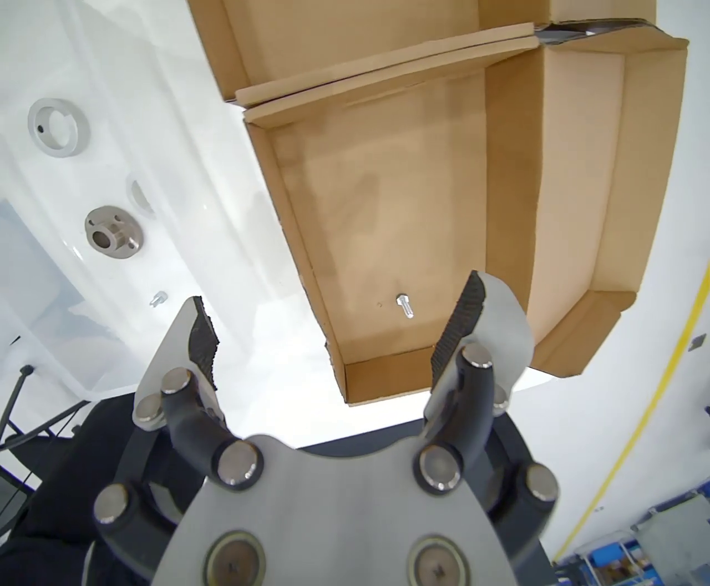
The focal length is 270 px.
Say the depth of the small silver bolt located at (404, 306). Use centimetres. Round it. 33cm
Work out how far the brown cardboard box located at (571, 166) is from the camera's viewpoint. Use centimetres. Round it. 23cm
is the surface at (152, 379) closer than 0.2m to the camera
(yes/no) yes
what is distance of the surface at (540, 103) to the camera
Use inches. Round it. 7in
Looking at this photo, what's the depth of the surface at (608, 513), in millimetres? 2807mm
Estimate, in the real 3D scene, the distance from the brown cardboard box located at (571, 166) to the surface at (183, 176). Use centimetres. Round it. 37cm
